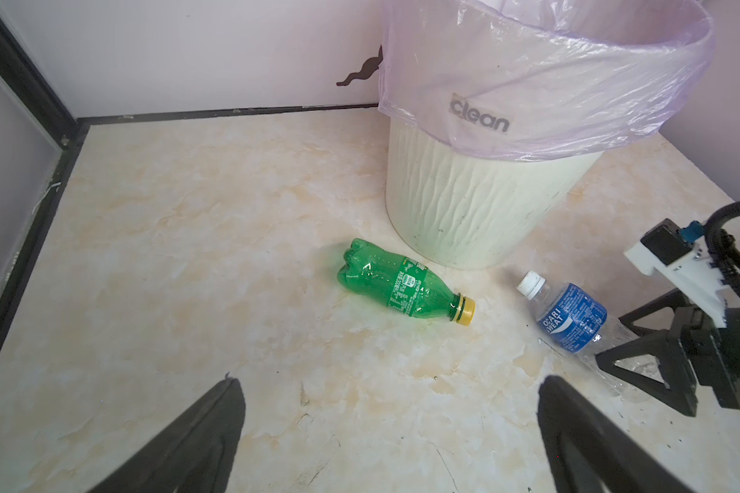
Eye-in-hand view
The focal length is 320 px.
1. Horizontally speaking, would a leftward step take the gripper toward the yellow cap seen at <465, 304>? True or false?
false
2. In the picture, do the jaws of the gripper sit to the left or to the right of the round cream-white ribbed plastic bin seen at <465, 205>?
left
3. quick one: in the image, would the round cream-white ribbed plastic bin seen at <465, 205> go down or up to get to the yellow cap seen at <465, 304>?
down
